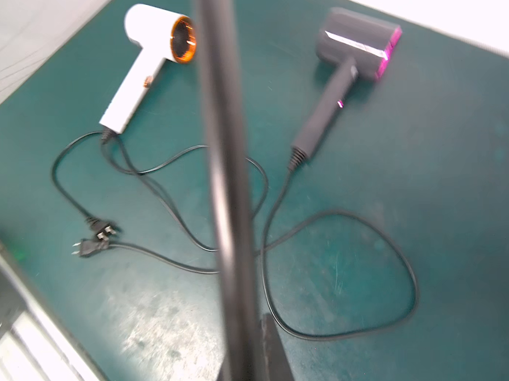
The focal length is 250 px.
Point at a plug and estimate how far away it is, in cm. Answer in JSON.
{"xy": [91, 247], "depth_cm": 38.1}
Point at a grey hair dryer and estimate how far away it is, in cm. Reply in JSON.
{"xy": [356, 42], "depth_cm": 38.7}
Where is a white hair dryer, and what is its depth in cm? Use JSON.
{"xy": [160, 30], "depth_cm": 43.9}
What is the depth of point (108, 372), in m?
0.33
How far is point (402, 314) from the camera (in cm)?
31.0
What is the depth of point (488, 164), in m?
0.36
